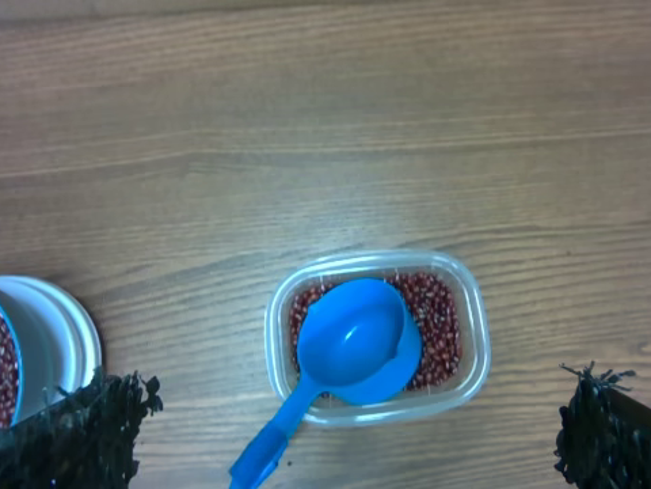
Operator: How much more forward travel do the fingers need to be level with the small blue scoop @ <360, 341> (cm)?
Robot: 15.5 centimetres.
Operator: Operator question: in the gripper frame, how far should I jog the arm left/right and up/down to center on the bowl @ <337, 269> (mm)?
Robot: Left: 17 millimetres / down: 83 millimetres.
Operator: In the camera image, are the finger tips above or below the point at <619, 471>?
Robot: Above.
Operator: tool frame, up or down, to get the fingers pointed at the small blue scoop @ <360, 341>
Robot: Down.
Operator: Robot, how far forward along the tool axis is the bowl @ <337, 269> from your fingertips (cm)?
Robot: 21.7 centimetres.
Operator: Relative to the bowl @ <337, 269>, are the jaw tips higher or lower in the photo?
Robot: Lower.
